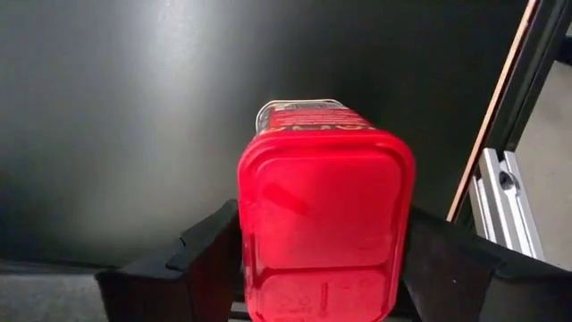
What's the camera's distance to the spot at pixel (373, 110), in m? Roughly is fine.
It's about 0.17 metres away.

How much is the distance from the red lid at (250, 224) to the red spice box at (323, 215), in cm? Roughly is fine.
It's about 2 centimetres.

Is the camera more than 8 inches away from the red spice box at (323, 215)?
No.

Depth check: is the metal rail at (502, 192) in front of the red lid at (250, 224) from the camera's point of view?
No.

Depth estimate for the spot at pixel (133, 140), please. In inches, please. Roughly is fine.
Looks like 7 inches.

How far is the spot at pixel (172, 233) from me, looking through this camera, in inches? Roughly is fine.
Estimated at 7 inches.

